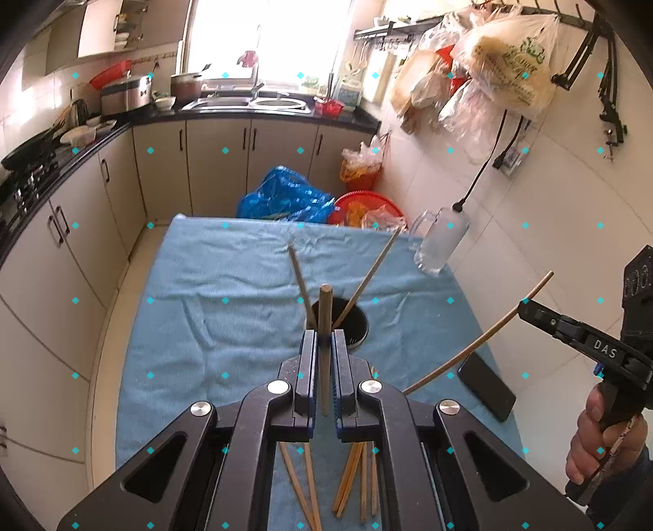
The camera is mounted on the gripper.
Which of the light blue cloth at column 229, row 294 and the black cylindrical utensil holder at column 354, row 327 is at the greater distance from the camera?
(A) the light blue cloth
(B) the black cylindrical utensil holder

A

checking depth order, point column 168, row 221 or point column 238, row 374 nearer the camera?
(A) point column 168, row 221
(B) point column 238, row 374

B

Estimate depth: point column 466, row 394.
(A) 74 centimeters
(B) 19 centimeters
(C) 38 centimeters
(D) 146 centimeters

C

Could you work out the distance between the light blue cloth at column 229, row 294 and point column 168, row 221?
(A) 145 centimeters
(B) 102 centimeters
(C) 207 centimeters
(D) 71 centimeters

A

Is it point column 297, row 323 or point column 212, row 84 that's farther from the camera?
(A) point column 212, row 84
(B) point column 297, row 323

A

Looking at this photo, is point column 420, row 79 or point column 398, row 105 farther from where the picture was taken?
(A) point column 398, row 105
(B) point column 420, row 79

A

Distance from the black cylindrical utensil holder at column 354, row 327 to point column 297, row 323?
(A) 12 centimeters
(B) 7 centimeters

A

